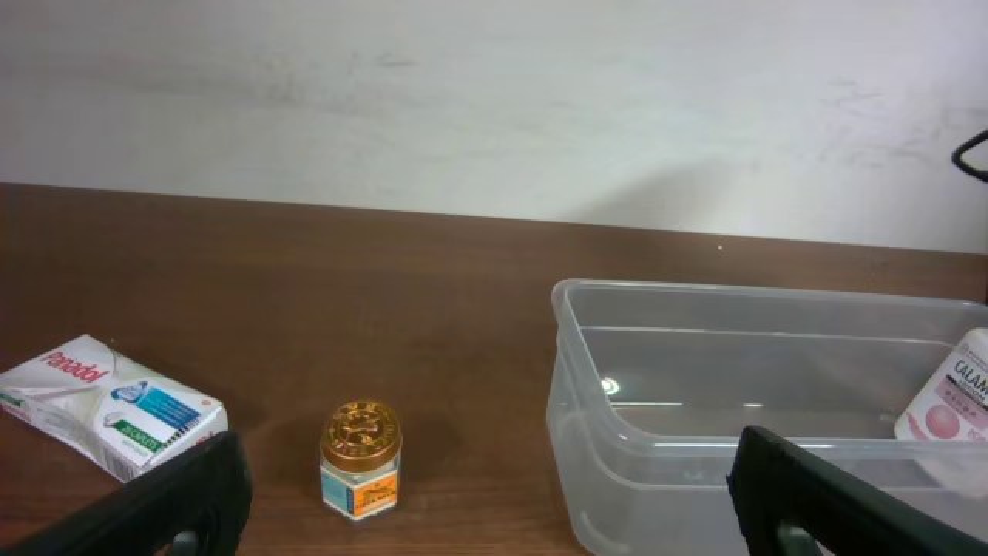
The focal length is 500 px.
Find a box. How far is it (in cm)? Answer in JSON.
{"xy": [128, 416], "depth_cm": 25.7}
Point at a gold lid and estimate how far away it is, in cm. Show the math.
Position in the image: (362, 434)
Edges: (323, 436), (400, 436)
Size in pixels = 400 - 323 = 77 px
Actual size: about 3.7 cm
Depth = focal length * actual size / size in pixels = 500 * 3.7 / 77 = 24.0 cm
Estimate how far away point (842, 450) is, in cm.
21.8
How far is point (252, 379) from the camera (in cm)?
34.1
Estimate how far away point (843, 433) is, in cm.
36.3
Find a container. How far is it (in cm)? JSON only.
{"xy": [690, 362], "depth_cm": 34.8}
